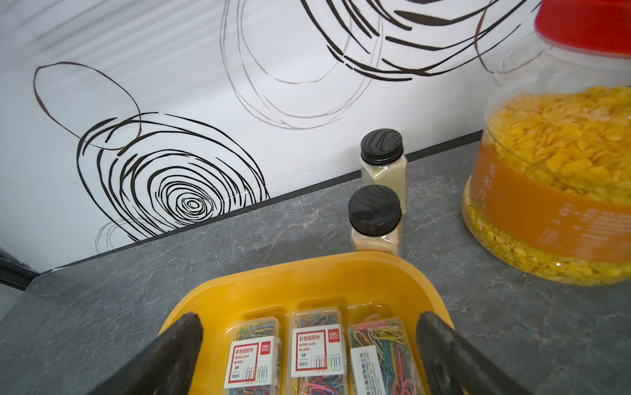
- What is the forward (approach-axis) distance from the jaw tips to the jar seen at (373, 203)? (in inches) Number only.
= 3.9
- To point the jaws dead-on at the jar seen at (373, 203), how much should they move horizontally and vertically in the gripper's own frame? (in inches) Number only. Count right and up as positive.
= [2.1, 0.1]
